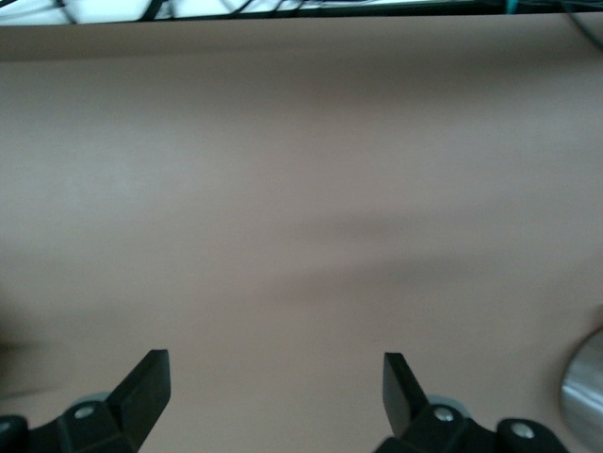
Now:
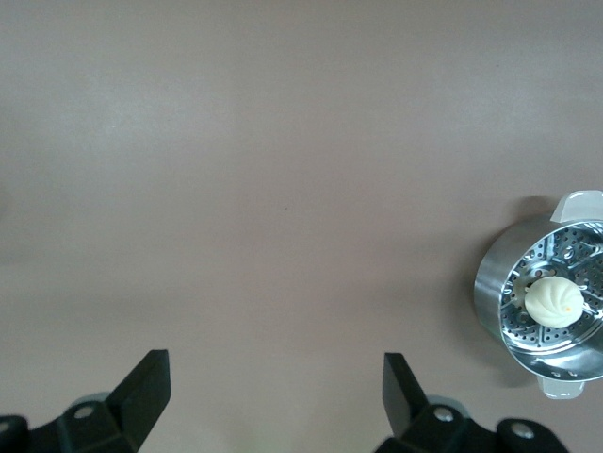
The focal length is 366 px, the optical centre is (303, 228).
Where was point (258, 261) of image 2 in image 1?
[352, 392]
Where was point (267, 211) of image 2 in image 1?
[360, 341]
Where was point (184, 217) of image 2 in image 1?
[274, 356]
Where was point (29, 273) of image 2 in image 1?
hidden
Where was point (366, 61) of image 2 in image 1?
[451, 187]
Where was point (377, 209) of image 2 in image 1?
[468, 327]
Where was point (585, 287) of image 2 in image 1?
out of view
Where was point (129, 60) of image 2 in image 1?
[212, 203]
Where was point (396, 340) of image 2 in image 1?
hidden
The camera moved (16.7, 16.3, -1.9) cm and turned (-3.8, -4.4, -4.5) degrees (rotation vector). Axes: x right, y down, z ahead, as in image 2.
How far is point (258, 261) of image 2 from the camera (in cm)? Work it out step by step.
In image 1: (352, 392)
Lens distortion: small
Without the rotation = (352, 392) rotated by (3.8, 4.4, 4.5) degrees = (367, 370)
Shift in x = 367 - 258 = 109 px
Pixels from centre = 367 - 303 = 64 px
Depth = (focal length × move right - pixels from centre × move ahead) / shift = (366 × 16.7 - 64 × (-1.9)) / 109 = (6112.2 - (-121.6)) / 109 = 6233.8 / 109 = 57.2 cm
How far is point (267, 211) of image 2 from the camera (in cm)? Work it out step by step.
In image 1: (360, 341)
Lens distortion: small
Without the rotation = (360, 341) rotated by (3.8, 4.4, 4.5) degrees = (380, 321)
Shift in x = 380 - 267 = 113 px
Pixels from centre = 380 - 303 = 77 px
Depth = (focal length × move right - pixels from centre × move ahead) / shift = (366 × 16.7 - 77 × (-1.9)) / 113 = (6112.2 - (-146.3)) / 113 = 6258.5 / 113 = 55.4 cm
